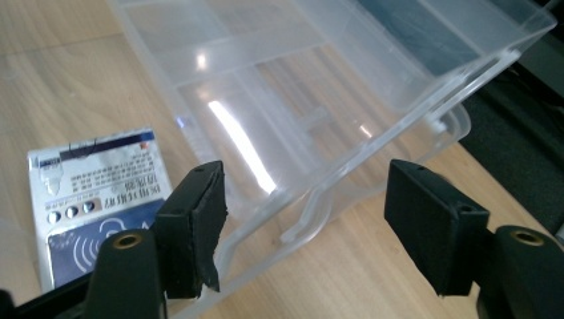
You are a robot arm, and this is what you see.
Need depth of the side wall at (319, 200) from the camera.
28.3 cm
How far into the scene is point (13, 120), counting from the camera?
25.6 cm
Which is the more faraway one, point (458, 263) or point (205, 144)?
Point (205, 144)
